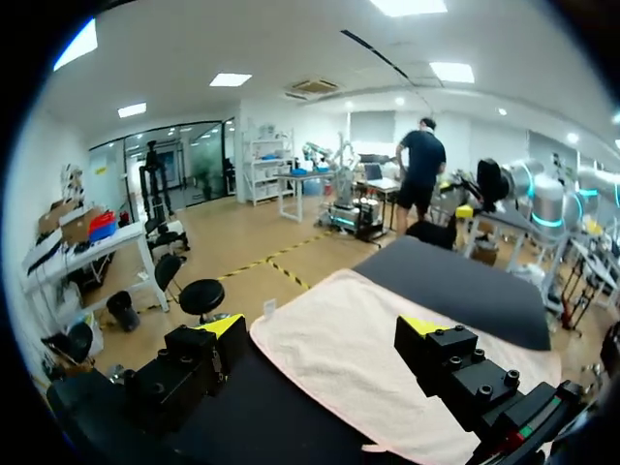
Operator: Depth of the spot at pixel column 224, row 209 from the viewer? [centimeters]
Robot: 369.3 cm
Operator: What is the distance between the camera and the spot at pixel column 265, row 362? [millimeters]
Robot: 315 mm
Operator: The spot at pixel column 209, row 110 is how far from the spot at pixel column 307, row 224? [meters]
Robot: 3.396 m
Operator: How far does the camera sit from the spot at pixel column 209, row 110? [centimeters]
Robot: 333.3 cm
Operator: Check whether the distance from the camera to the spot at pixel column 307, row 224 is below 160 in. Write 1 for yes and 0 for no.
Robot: 1
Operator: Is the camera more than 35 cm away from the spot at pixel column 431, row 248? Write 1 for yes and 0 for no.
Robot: 1
